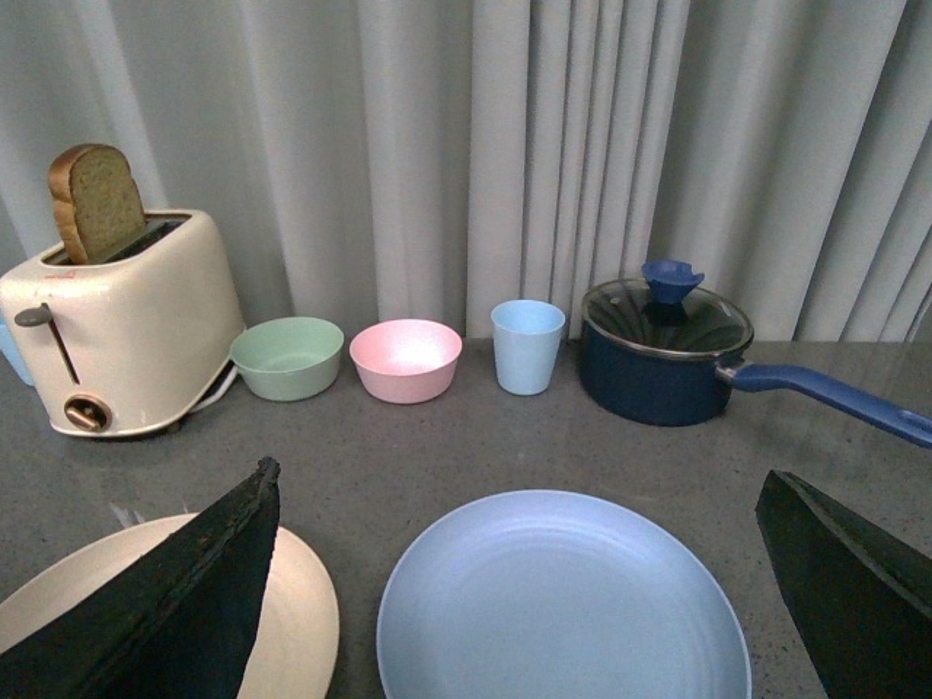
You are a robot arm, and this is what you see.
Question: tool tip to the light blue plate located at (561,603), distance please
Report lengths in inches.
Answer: 13.1 inches

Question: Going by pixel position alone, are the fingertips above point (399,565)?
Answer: yes

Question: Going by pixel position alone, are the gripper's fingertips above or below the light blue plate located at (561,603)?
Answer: above

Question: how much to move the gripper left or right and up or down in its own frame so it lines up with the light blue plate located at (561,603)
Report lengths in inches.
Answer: right by 2.2 inches / down by 10.7 inches

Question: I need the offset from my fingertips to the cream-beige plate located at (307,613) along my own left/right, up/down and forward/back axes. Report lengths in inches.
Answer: left by 4.3 inches / down by 10.0 inches / forward by 6.3 inches

